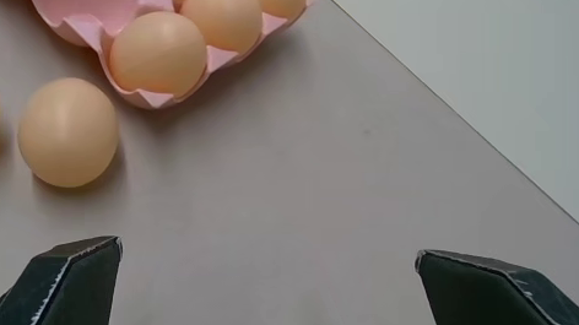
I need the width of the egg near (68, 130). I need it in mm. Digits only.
39

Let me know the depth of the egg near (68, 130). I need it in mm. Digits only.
187

